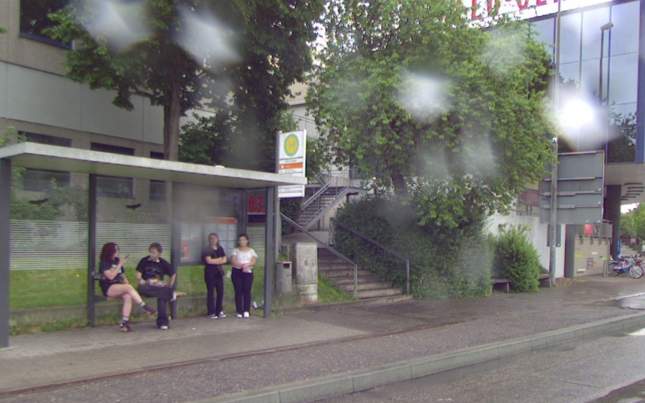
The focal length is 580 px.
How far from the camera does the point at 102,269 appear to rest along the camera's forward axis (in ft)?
29.5

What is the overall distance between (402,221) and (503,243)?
5.41 meters

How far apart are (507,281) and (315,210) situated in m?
14.1

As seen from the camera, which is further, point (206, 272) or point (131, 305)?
point (206, 272)

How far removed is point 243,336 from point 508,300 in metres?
9.14

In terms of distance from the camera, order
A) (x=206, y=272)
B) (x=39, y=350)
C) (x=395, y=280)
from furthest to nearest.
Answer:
(x=395, y=280), (x=206, y=272), (x=39, y=350)

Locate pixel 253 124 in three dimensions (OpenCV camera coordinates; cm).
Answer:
(-235, -254, 2041)

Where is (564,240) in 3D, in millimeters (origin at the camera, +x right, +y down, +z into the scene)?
(10893, 1690, 25629)

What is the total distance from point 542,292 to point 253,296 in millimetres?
10606

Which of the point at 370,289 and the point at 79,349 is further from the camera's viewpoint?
the point at 370,289

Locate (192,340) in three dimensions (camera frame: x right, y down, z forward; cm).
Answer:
(-186, 193, 826)

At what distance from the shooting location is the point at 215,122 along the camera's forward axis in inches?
866

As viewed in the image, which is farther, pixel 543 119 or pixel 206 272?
pixel 543 119

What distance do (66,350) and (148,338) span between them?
3.93ft

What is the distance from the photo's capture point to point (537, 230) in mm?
24238

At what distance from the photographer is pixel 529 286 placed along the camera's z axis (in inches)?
761

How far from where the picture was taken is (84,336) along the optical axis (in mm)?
8314

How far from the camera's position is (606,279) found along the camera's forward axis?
2522 centimetres

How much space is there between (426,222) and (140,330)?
9331mm

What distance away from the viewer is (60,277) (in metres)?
10.8

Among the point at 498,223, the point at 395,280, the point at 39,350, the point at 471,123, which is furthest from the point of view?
the point at 498,223

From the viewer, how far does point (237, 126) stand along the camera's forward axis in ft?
72.6

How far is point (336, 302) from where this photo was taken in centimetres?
1256
